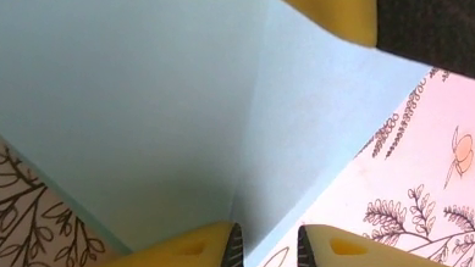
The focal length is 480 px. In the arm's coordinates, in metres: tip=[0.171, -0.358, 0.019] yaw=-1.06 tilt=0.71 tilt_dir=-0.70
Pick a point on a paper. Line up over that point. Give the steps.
Paper: pixel (49, 21)
Where the gripper would land: (251, 232)
Gap right in the image: about -0.035 m
Gap up in the image: about 0.047 m
Image right, in the arm's axes = (cos(yaw), sin(yaw)) = (cos(-1.06), sin(-1.06)) = (0.489, -0.872)
Image up, in the arm's axes = (-sin(yaw), cos(yaw)) = (0.872, 0.489)
Move = gap right * image right + gap up * image up = -0.035 * (0.489, -0.872) + 0.047 * (0.872, 0.489) = (0.024, 0.054) m
New position = tip + move = (0.171, -0.358) + (0.024, 0.054) = (0.195, -0.304) m
Distance to move = sqrt(0.024^2 + 0.054^2) = 0.059 m
Already lined up (within 0.02 m)? 0.059 >= 0.02, so no
